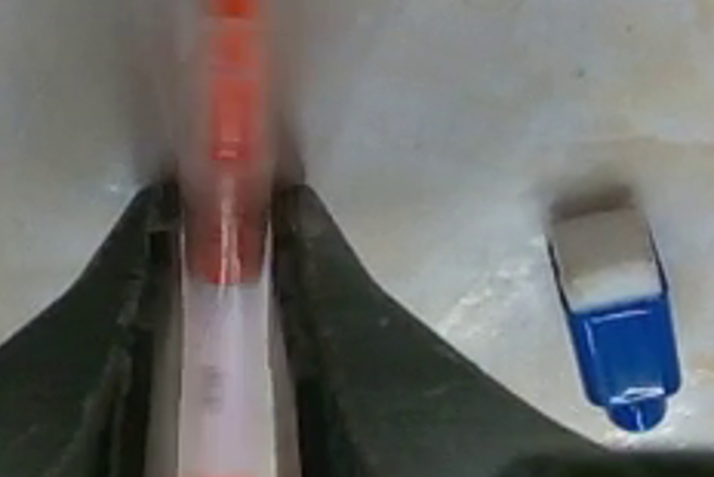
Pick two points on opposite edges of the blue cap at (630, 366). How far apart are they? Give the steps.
Real size ≈ 1.2 cm
Edges: (584, 375), (678, 357)
Size in the image = √((678 - 584)² + (375 - 357)²) = 96 px
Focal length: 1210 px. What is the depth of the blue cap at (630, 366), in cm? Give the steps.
Depth = focal length · real size / size in the image = 1210 · 1.2 / 96 = 15.1 cm
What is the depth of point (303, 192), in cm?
13.9
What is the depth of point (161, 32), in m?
0.129
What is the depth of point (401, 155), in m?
0.143
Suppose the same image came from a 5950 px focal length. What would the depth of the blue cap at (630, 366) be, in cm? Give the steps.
Depth = focal length · real size / size in the image = 5950 · 1.2 / 96 = 74.4 cm
